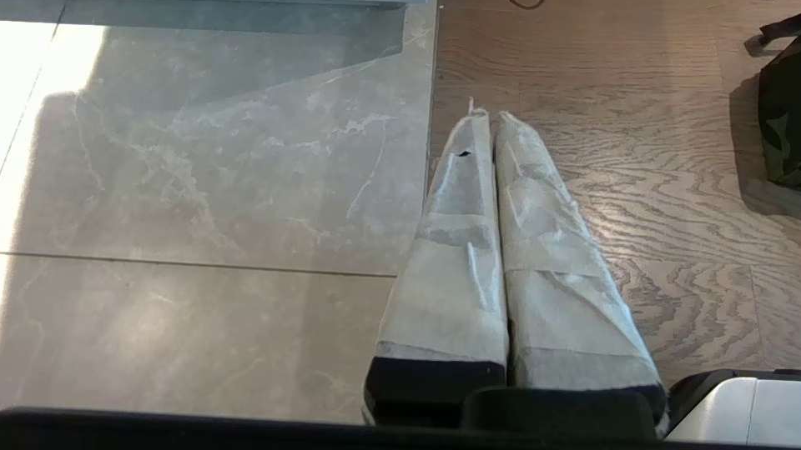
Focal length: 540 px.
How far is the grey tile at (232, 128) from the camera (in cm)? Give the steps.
Actual span ≈ 60.3 cm
Endpoints: (25, 117), (426, 140)
Apparent span = √((426 - 25)² + (140 - 117)²) = 402 px
Depth = focal length · actual span / apparent span = 540 · 60.3 / 402 = 81.0 cm
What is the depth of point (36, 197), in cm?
74.5
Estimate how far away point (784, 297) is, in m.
0.690
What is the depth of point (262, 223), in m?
0.727
